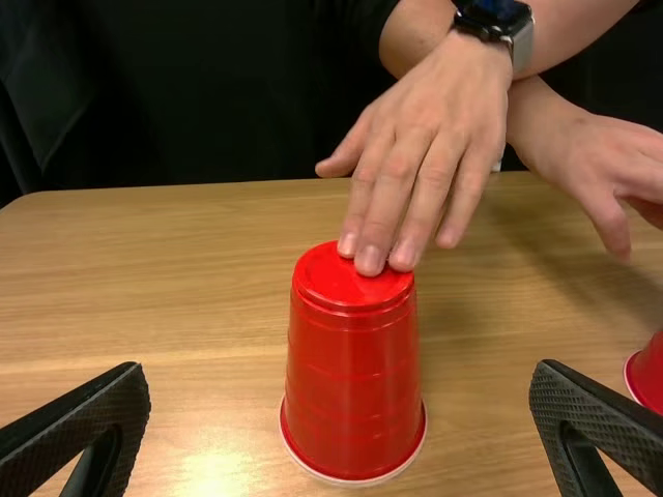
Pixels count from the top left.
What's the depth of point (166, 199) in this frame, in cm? 55.9
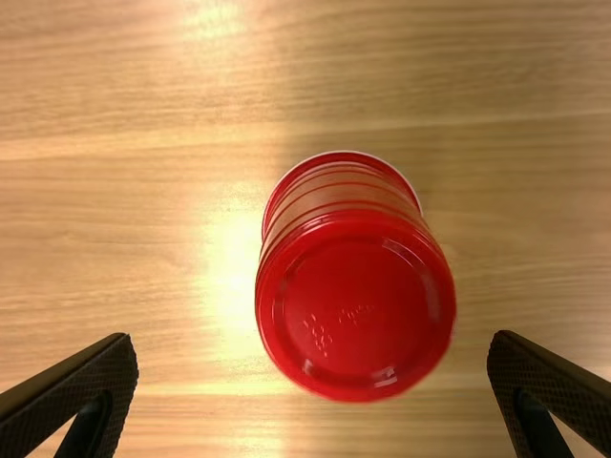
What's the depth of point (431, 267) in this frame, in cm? 10.9
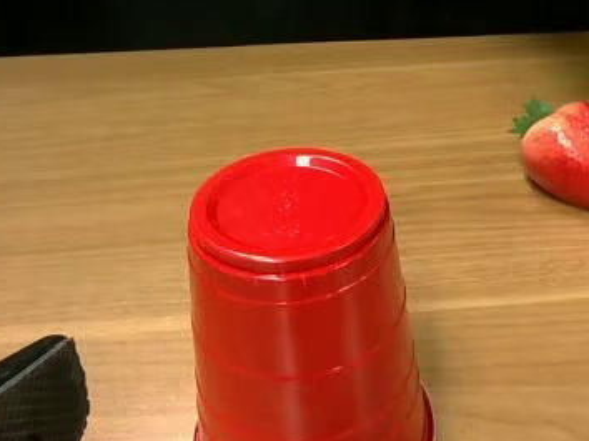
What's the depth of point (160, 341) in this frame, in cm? 32.0
